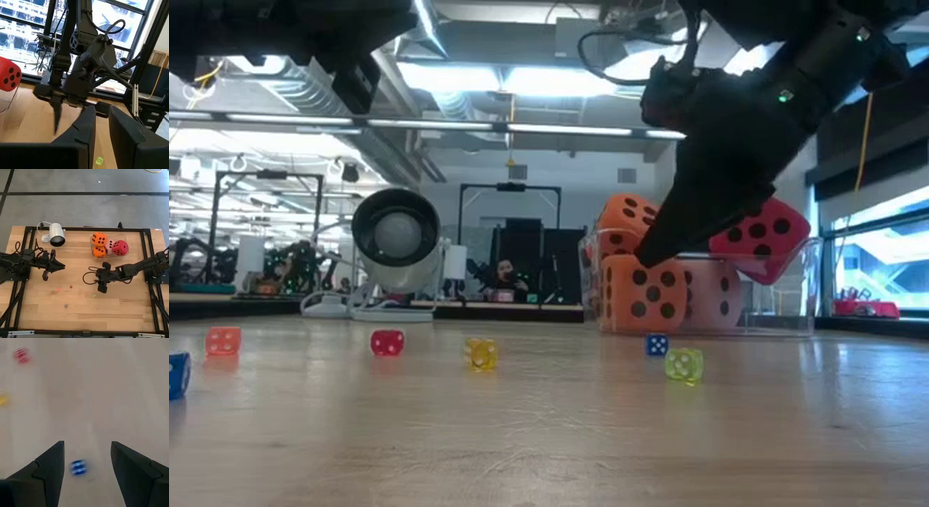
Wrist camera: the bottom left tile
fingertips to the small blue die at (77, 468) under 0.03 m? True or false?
false
